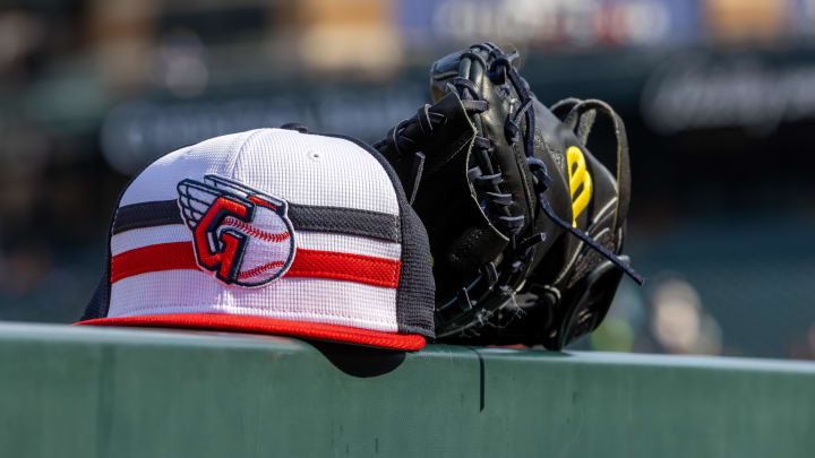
What's the depth of the baseball cap near [269, 242] in this frame? Give it in mm. Roughly is fine. Format: JSON
Answer:
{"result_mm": 874}
